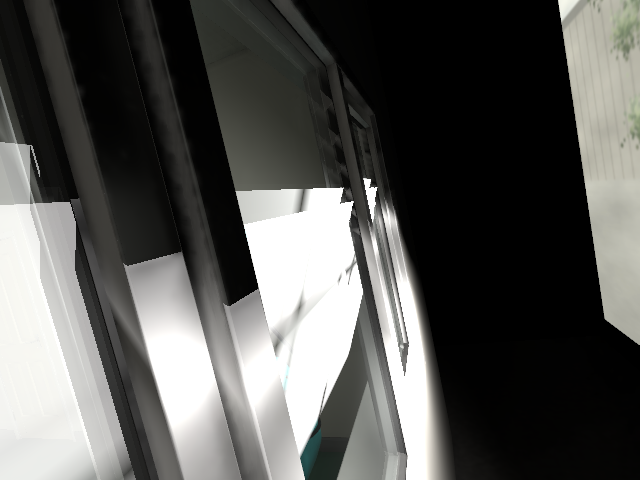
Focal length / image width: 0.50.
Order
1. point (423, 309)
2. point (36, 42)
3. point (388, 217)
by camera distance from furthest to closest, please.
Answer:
point (423, 309), point (388, 217), point (36, 42)

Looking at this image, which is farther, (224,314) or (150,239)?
(224,314)

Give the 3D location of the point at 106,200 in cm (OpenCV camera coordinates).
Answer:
(-11.6, -2.1, 18.0)

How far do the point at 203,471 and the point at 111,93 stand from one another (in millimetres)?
238

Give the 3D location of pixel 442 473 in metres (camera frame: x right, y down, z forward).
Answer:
(0.475, 0.905, 1.284)

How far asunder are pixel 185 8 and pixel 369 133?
108.1 centimetres

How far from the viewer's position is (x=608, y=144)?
276.4cm

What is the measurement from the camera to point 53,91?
0.588 ft

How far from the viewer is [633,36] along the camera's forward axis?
222.7 centimetres

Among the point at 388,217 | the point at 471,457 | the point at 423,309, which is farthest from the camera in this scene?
the point at 471,457

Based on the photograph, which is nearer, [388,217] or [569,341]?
[388,217]

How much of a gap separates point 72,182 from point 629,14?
3.360 meters

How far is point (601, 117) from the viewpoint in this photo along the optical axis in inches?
109.93

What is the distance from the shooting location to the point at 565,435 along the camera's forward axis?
2004 millimetres

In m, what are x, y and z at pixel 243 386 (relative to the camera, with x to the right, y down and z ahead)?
(-0.054, 0.103, 0.233)

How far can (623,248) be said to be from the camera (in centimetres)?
283.3

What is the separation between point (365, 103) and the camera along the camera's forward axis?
111.6cm

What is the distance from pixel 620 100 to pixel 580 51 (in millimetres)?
752

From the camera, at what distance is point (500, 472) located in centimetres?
185.4

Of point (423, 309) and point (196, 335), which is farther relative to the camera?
point (423, 309)

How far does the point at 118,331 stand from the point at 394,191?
1388 millimetres

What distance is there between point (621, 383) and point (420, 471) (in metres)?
2.440

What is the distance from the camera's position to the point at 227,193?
0.830 feet
